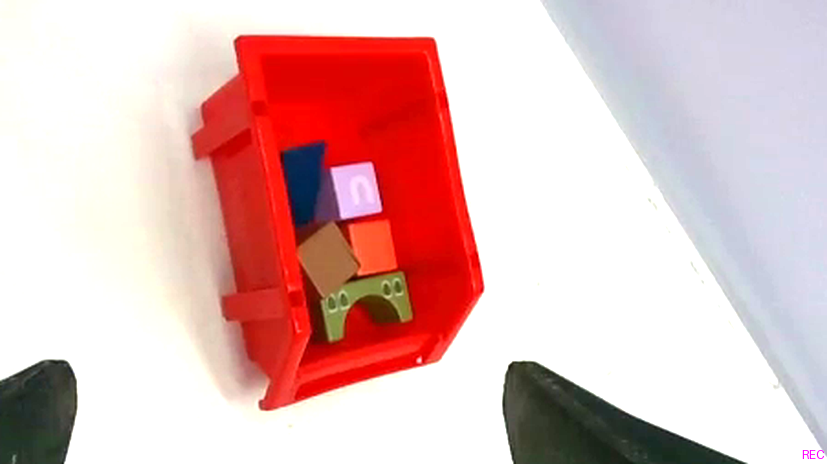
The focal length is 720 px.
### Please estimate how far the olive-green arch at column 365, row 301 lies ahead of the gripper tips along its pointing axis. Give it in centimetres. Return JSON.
{"estimate_cm": 19.0}

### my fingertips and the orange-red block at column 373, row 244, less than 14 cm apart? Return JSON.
{"estimate": false}

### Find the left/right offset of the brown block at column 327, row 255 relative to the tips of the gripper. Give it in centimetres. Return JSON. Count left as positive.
{"left_cm": -1.2}

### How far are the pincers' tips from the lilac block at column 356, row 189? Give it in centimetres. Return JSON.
{"estimate_cm": 27.1}

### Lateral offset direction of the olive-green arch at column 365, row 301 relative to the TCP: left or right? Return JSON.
{"estimate": "right"}

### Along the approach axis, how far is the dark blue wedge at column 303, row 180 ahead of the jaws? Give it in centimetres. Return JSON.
{"estimate_cm": 22.7}

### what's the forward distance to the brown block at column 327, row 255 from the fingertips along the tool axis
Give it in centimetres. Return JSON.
{"estimate_cm": 17.0}

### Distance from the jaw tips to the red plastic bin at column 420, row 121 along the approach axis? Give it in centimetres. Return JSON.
{"estimate_cm": 26.4}

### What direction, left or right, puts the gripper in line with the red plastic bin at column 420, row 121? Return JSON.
{"estimate": "right"}

